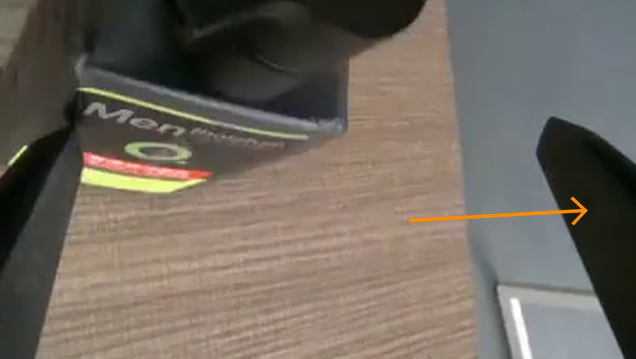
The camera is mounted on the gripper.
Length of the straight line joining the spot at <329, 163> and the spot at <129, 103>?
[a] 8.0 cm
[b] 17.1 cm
b
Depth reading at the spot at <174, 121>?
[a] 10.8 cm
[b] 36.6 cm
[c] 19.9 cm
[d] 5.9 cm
a
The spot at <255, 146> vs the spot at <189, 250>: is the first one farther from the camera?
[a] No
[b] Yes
a
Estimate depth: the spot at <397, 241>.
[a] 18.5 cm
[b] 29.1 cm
b
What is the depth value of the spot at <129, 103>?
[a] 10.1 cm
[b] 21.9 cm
a
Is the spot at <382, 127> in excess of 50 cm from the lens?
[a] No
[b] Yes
a
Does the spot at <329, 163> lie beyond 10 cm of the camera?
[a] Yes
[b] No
a
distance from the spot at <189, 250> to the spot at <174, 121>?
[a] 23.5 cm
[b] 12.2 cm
b
